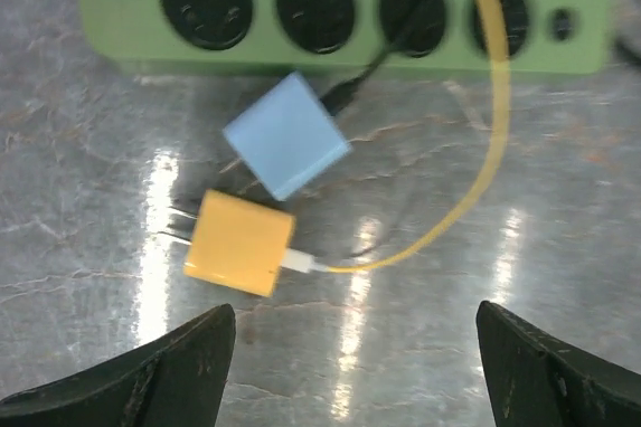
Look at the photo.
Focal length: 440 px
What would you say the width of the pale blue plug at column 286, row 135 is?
4.2 centimeters
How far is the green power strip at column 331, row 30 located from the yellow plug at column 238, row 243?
10.3 centimeters
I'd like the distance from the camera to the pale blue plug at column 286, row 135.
19.4 centimeters
